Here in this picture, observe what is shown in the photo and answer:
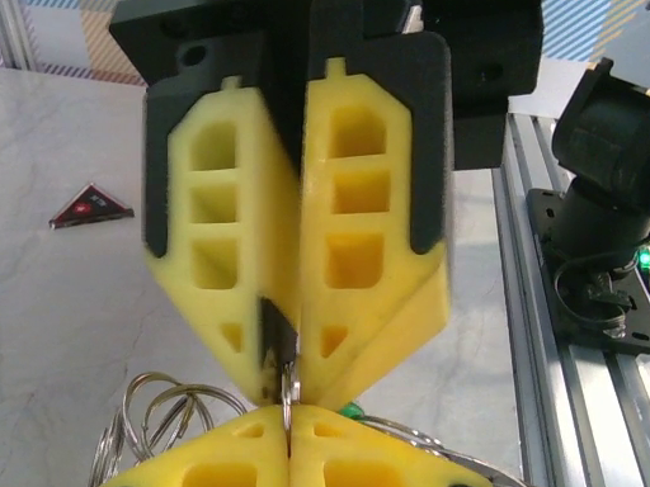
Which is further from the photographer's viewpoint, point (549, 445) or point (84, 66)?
point (84, 66)

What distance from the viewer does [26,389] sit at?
0.924ft

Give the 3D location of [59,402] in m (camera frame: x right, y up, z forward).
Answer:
(-0.155, -0.093, 0.278)

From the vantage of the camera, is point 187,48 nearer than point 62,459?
Yes

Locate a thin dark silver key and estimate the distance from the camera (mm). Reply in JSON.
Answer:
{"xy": [277, 337], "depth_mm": 95}

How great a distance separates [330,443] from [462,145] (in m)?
0.094

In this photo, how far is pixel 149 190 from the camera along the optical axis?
10.2 centimetres

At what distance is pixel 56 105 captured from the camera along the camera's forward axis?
0.607 meters

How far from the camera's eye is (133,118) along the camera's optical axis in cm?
59.1

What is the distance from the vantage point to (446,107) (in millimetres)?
88

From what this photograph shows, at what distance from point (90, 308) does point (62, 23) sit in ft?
1.965

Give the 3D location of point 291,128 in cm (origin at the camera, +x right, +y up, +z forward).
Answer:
(-0.8, 2.6, 11.3)

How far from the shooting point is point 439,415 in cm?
29.8

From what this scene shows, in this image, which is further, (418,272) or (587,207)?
(587,207)

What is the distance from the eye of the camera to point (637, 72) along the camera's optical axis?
319 mm

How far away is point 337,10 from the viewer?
97 mm
